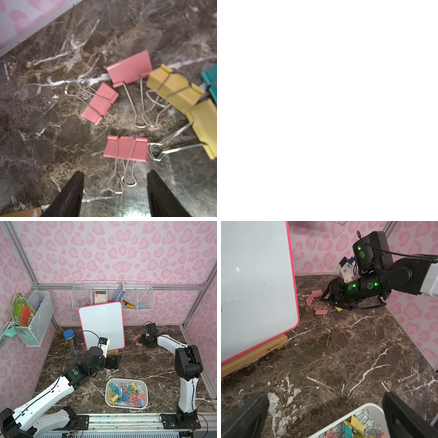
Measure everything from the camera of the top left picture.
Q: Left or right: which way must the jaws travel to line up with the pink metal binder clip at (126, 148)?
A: Right
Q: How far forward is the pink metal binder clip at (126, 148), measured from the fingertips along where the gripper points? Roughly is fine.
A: 5 centimeters
